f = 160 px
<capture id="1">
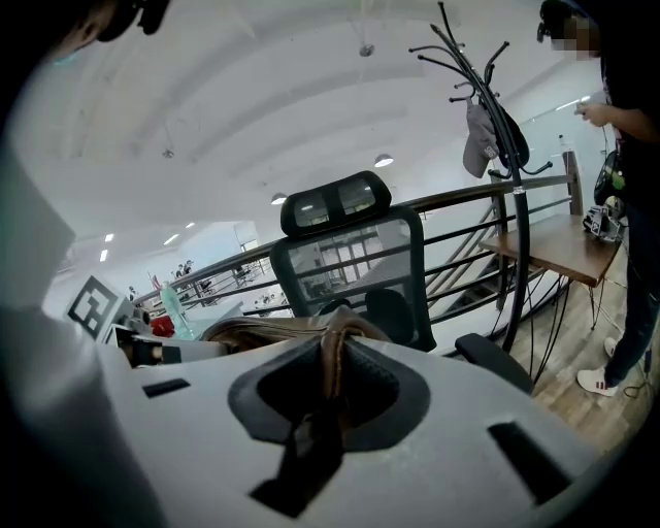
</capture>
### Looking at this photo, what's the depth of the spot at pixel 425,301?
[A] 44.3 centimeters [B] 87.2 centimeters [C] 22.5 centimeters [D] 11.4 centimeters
A

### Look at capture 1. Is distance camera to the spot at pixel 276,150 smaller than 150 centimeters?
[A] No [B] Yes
A

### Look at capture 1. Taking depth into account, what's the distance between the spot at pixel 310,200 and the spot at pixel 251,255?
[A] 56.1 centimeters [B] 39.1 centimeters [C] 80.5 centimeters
A

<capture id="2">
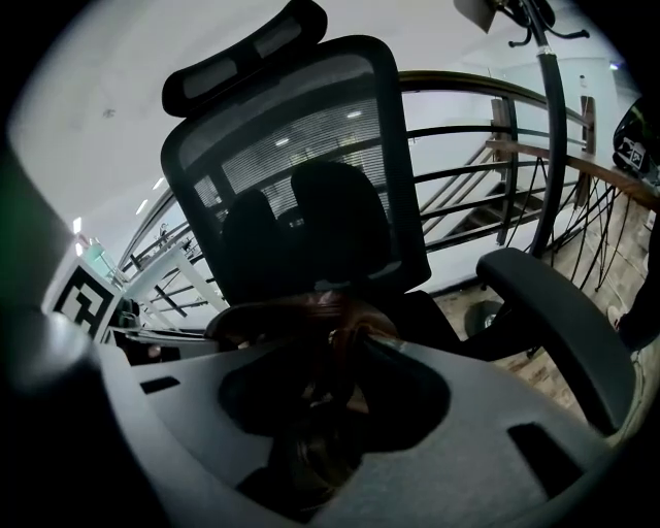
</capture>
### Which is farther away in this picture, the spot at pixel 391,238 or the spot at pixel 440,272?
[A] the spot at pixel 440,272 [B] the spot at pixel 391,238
A

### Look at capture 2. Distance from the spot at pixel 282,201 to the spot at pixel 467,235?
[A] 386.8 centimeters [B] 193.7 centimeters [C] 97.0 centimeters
C

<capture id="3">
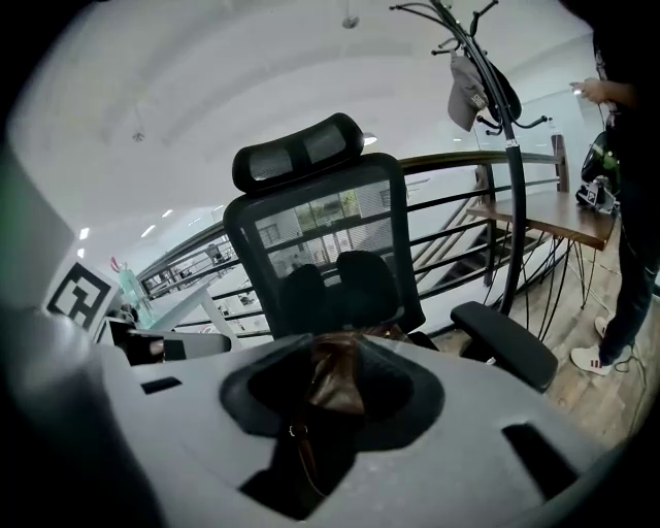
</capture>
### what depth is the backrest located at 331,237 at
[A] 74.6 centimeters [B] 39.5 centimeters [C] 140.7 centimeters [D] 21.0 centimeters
B

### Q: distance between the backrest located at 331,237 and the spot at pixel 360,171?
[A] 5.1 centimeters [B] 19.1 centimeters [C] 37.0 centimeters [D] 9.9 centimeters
B

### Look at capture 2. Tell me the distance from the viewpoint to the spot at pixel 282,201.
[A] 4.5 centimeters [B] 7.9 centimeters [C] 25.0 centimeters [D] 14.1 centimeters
C

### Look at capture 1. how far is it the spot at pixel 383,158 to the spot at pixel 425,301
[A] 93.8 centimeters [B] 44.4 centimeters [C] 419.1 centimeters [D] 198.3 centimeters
C

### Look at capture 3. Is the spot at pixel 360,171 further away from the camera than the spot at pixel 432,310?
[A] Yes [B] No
B

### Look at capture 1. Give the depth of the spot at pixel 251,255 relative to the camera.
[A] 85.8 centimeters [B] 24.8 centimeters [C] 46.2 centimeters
A

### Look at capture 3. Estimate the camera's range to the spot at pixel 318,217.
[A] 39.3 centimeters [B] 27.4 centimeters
A

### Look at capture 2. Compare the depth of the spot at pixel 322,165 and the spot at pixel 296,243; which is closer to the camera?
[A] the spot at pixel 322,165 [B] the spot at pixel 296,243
A

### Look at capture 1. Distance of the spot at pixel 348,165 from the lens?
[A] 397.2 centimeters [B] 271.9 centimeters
A

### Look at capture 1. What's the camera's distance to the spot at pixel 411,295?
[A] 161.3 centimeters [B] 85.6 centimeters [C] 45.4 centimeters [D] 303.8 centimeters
C

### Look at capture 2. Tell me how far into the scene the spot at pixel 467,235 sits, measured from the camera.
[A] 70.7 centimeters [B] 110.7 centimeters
A

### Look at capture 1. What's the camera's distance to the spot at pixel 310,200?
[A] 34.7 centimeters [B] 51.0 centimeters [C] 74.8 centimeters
B

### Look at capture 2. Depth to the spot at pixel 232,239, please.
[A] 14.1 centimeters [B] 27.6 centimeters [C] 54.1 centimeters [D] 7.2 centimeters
B

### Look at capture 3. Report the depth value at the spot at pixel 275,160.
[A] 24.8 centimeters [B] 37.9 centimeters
B

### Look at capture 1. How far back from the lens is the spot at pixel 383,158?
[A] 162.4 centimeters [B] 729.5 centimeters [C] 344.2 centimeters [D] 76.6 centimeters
C

